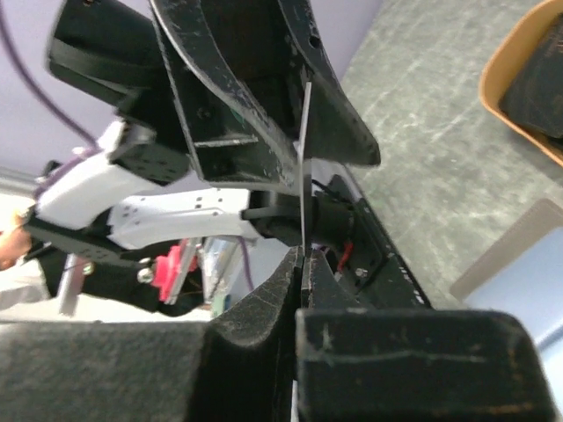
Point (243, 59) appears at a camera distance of 203 millimeters.
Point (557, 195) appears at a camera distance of 281 millimeters.
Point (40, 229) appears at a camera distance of 463 millimeters.
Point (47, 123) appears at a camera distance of 673 millimeters.
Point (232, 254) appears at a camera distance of 992 millimeters.
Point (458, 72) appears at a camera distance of 415 millimeters.
